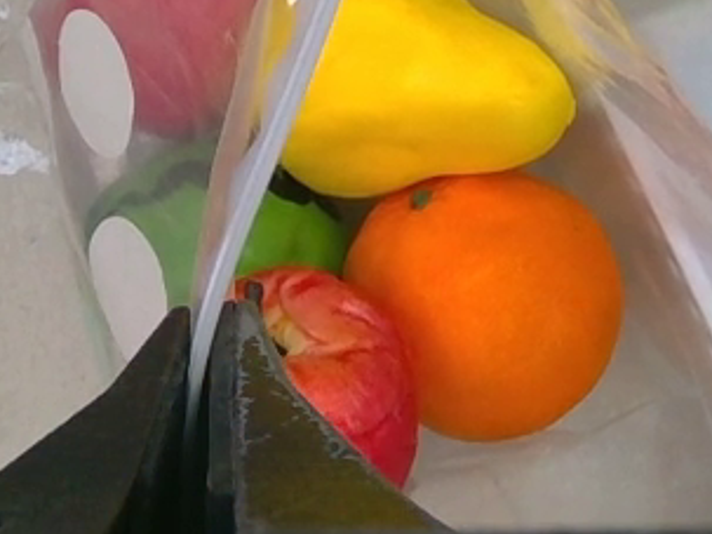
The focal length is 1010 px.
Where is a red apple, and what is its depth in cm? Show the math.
Position in the image: (332, 332)
Edge pixels: (265, 271), (417, 435)
Span in pixels = sqrt((417 - 265)^2 + (435 - 271)^2) = 224 px
True span ≈ 5.1 cm
Distance from the camera = focal length * true span / span in pixels = 1010 * 5.1 / 224 = 23.0 cm
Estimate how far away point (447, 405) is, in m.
0.253
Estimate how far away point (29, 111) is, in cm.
35.9
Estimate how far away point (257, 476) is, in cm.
8.3
